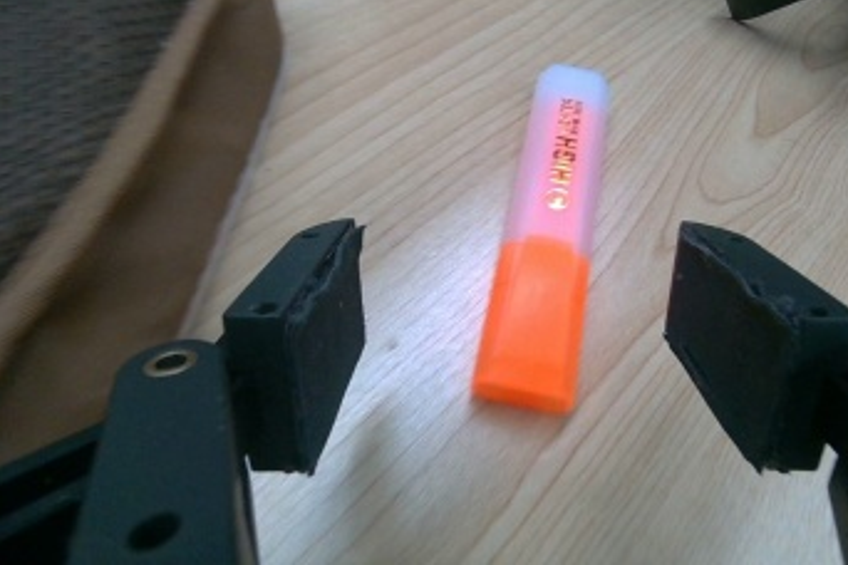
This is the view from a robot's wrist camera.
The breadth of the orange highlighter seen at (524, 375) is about 2.3 cm.
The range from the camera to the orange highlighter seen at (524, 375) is 12.2 cm.
